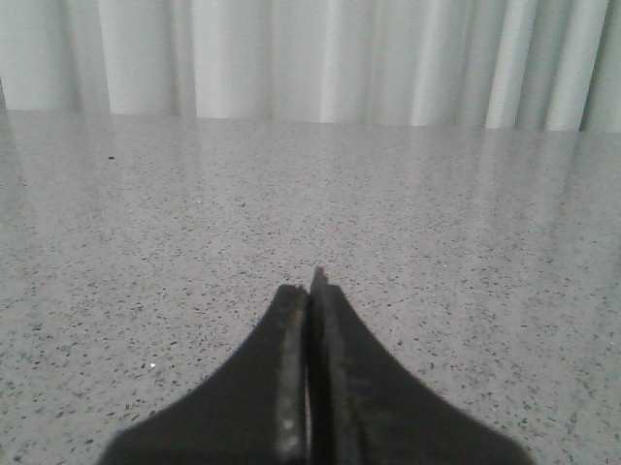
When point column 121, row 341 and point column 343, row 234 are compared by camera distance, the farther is point column 343, row 234.
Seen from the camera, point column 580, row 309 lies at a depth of 272mm.
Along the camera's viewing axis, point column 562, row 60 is 661mm out.
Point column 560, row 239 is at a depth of 355mm.
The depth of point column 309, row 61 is 671mm.
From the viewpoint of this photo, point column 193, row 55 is 681mm away.
